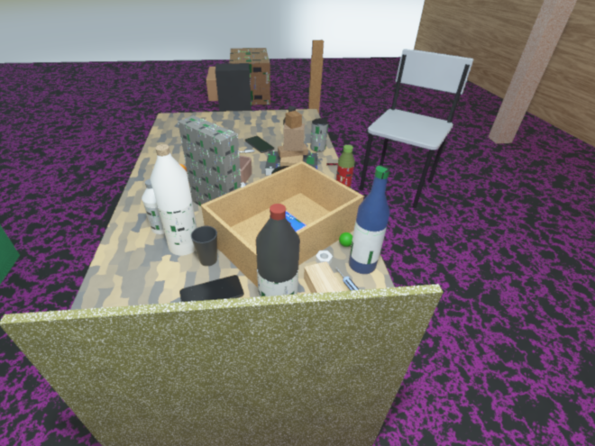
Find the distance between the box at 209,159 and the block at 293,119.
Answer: 37.4 cm
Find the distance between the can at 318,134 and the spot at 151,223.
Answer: 73.8 cm
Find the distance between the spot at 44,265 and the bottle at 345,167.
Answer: 172.5 cm
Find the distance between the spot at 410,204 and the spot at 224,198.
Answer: 171.2 cm
